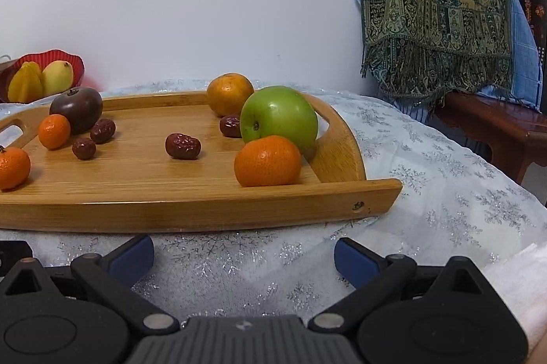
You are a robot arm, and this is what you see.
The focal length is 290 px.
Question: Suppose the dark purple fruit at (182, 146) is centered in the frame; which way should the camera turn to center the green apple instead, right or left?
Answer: right

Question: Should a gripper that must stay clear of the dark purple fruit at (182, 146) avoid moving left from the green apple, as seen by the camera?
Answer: yes

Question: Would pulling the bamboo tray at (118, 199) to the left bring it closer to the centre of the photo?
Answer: no

